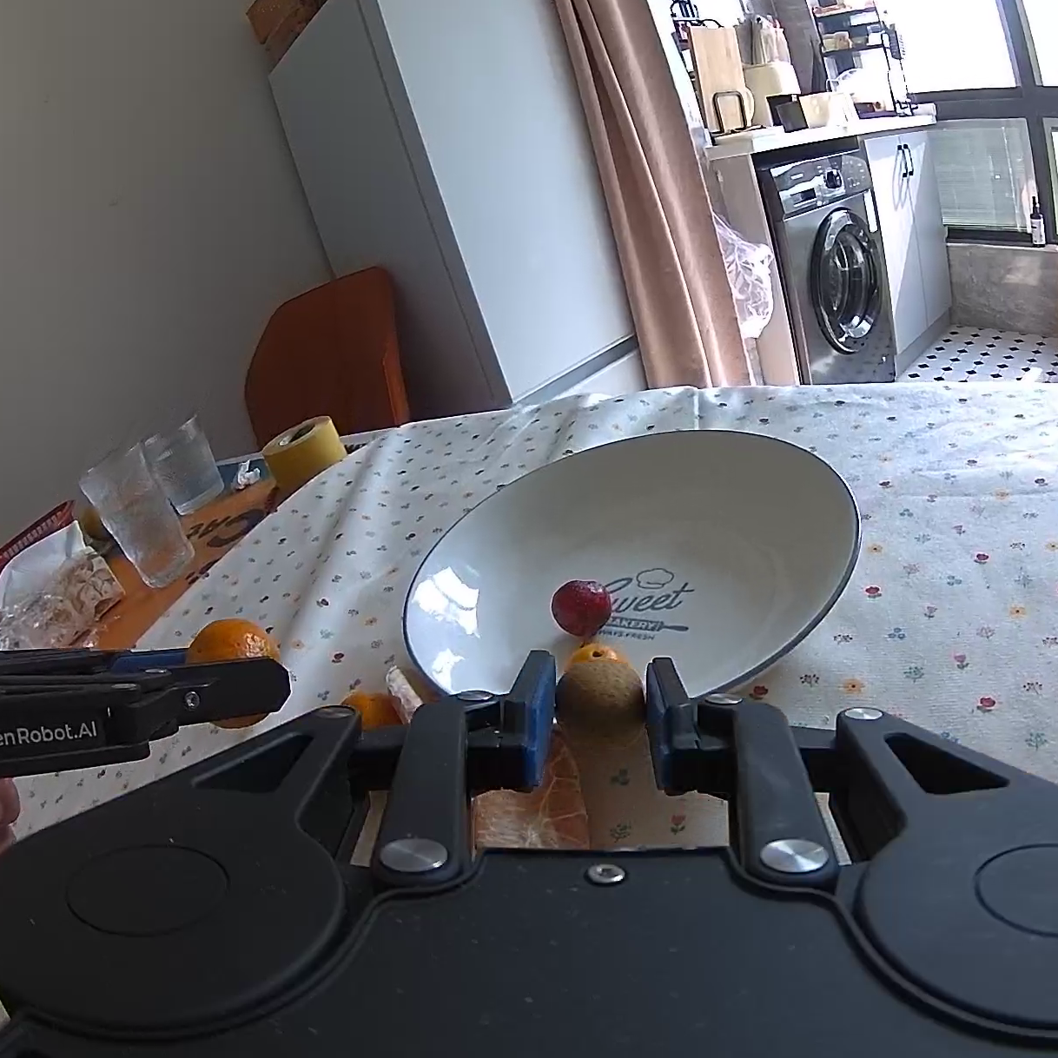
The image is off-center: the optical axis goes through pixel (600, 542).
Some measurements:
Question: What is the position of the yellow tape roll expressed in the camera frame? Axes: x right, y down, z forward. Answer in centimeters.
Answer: (-28.4, -6.6, 57.6)

